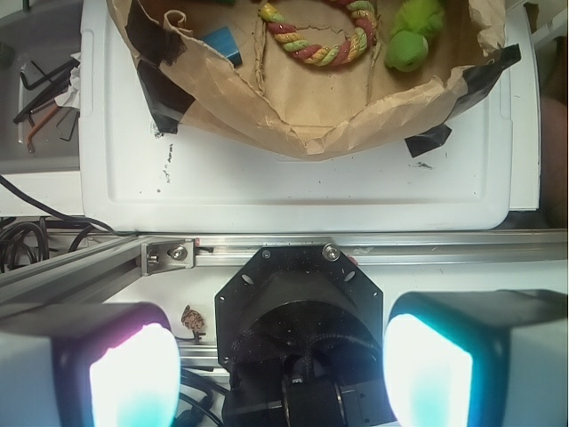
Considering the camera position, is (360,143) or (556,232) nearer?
(360,143)

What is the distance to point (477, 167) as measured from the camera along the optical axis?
1.016 feet

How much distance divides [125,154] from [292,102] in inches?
7.17

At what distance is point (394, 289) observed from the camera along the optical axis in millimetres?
333

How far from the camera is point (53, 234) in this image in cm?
31.2

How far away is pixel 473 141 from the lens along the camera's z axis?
0.307 metres

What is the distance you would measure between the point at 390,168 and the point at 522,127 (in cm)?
17.6

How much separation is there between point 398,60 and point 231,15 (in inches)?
6.84

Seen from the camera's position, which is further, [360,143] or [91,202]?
[91,202]

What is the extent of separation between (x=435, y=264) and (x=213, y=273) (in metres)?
0.249

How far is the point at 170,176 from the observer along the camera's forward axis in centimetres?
30.1

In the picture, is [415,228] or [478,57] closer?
[478,57]

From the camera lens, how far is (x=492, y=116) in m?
0.304

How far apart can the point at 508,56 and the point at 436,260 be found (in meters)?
0.223

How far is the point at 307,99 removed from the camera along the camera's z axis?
31.0 centimetres

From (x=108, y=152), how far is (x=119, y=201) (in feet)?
0.171

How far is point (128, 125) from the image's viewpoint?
0.296 m

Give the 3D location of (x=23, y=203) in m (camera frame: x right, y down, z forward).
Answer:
(-0.282, -0.016, 0.313)

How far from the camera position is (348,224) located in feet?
1.021

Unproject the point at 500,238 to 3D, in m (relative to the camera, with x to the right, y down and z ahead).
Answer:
(0.265, 0.025, 0.318)

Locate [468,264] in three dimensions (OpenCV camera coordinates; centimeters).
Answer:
(22.7, 5.4, 32.3)
